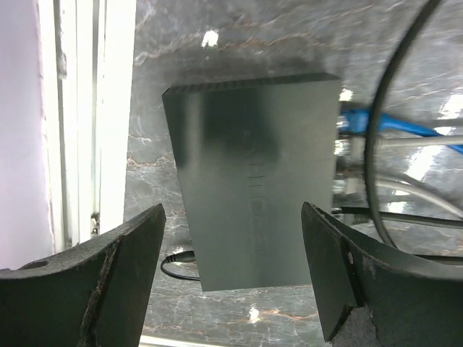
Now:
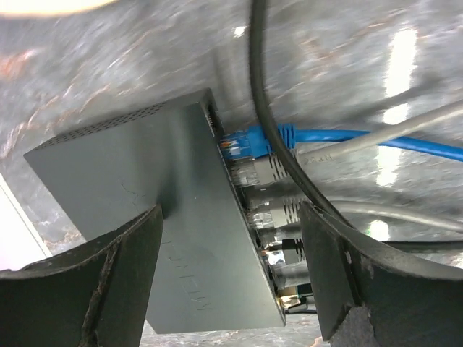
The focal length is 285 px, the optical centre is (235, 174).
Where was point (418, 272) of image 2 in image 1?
on the gripper
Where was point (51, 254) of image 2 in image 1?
[124, 176]
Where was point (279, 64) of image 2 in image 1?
[440, 71]
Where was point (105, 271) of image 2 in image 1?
on the gripper
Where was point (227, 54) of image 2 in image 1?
[412, 49]
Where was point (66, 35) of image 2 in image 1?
out of view
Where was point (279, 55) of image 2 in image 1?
[444, 64]
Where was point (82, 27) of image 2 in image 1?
out of view
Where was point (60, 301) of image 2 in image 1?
on the gripper
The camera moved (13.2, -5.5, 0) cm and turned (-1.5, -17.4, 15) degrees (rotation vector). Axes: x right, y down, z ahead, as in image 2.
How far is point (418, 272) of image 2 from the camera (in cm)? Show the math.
In image 1: it moves with the camera, so can't triangulate
Depth by eye: about 6.8 cm
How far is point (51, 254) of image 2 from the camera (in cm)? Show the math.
In image 1: (124, 176)
Lens distortion: small
Without the rotation = (124, 176) rotated by (1.5, 17.4, -15) degrees = (218, 185)
Shift in x = 218 - 51 = 167 px
Pixels from centre = 218 - 235 = -17 px
Depth = (focal length * move right - pixels from centre * move ahead) / shift = (285 * 13.2 - (-17) * 0) / 167 = (3762 - 0) / 167 = 3762 / 167 = 22.5 cm
